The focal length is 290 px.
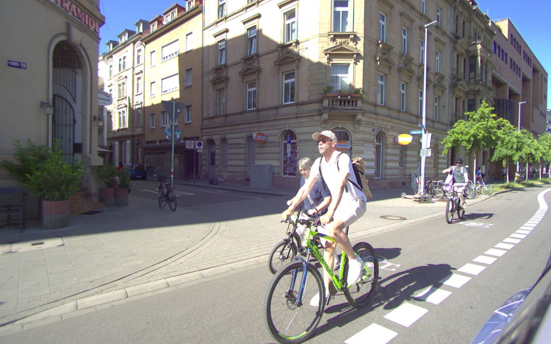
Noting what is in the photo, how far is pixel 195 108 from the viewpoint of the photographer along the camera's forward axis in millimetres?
25469

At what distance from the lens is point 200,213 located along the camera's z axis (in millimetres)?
9330

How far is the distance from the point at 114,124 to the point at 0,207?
112 feet

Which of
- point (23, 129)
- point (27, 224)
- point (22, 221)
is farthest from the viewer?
point (23, 129)

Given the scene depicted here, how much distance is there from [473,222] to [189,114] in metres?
23.5

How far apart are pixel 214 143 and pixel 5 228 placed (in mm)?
18493

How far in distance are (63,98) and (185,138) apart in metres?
17.6

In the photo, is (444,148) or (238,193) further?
(444,148)

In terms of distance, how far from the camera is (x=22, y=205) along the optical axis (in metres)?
6.06

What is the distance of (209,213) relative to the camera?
9453 millimetres

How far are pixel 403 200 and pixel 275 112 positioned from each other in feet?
32.7

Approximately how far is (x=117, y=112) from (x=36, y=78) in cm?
3190

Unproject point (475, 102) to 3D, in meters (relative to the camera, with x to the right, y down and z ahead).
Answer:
(19.45, -6.52, 28.37)

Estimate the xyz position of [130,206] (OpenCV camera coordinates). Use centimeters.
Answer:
(-502, 114, 992)

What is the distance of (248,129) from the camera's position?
2112 cm

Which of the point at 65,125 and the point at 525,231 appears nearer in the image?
the point at 525,231

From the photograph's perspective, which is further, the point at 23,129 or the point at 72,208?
the point at 72,208

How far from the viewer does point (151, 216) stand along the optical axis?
832 cm

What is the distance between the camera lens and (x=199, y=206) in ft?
36.0

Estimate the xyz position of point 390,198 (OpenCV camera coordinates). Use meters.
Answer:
(5.48, 1.21, 13.87)

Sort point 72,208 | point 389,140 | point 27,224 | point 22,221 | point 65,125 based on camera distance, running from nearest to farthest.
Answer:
point 22,221, point 27,224, point 72,208, point 65,125, point 389,140

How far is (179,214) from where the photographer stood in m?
8.93

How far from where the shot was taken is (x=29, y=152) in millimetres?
7349
